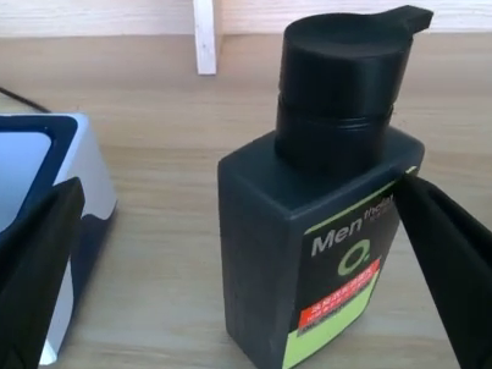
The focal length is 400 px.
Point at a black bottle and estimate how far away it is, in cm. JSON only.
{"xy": [307, 210], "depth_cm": 10.7}
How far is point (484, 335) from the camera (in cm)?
8.2
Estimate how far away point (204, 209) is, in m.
0.238
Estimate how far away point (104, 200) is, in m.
0.225
